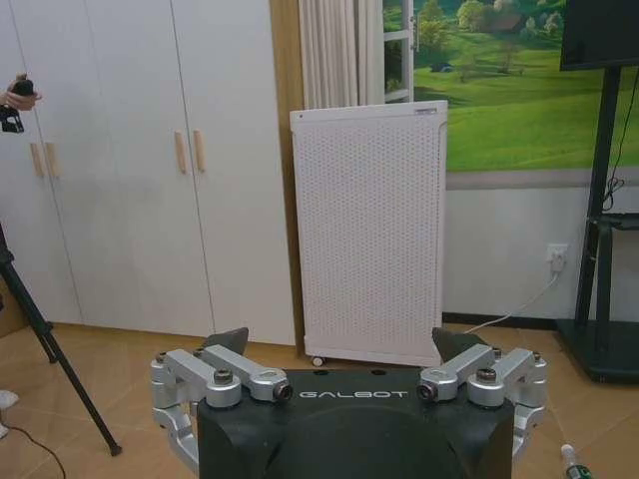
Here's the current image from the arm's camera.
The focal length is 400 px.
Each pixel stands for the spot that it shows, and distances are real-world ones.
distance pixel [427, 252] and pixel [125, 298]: Roughly 4.8 feet.
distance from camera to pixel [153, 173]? Roughly 5.6 feet.
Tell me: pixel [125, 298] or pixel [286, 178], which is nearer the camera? Pixel [286, 178].
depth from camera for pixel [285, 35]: Roughly 5.1 feet.
